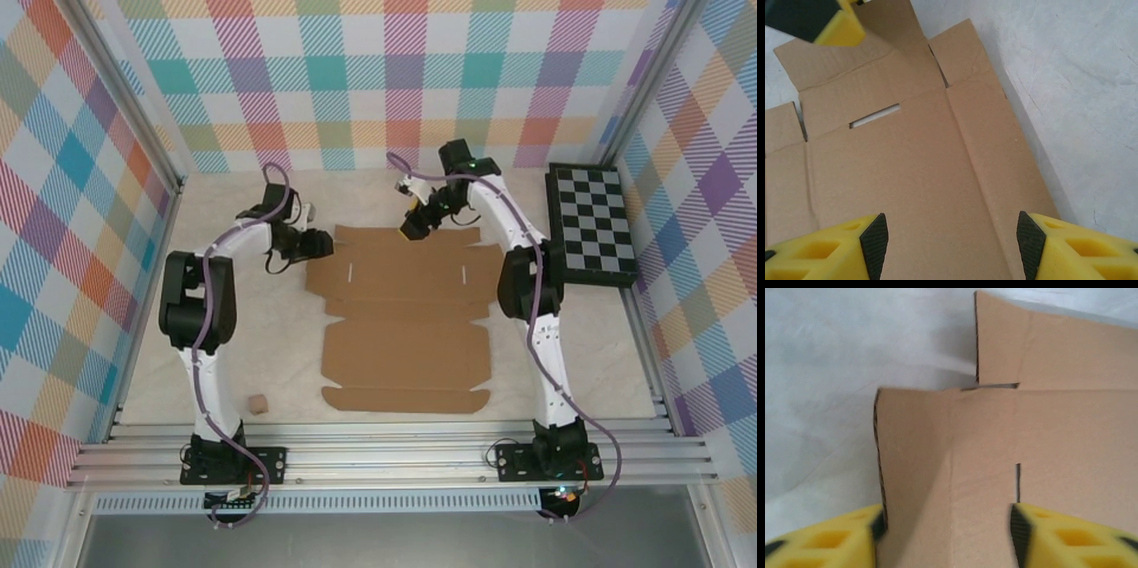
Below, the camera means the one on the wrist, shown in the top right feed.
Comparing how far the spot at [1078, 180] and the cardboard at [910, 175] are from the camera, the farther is the cardboard at [910, 175].
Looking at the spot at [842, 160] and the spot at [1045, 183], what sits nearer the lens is the spot at [1045, 183].
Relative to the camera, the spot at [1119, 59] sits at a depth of 20 cm.
